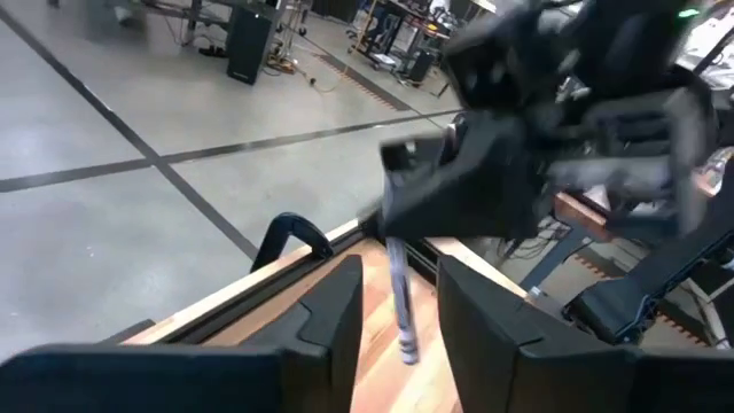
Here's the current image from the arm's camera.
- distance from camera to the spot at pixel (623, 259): 3.49 m.
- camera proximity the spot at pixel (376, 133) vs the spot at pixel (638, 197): The spot at pixel (638, 197).
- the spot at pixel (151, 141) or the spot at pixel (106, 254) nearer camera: The spot at pixel (106, 254).
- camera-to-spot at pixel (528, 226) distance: 0.18 m.
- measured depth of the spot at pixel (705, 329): 3.23 m.
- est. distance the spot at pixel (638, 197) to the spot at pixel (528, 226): 0.05 m.
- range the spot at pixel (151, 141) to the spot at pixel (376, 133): 2.13 m.
